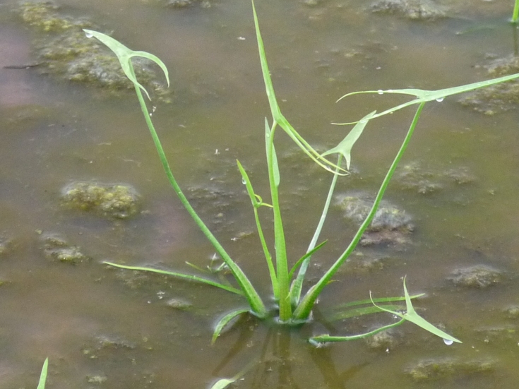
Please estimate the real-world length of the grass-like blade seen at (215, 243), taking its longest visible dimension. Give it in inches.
10.7

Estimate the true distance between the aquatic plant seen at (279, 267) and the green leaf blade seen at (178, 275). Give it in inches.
4.0

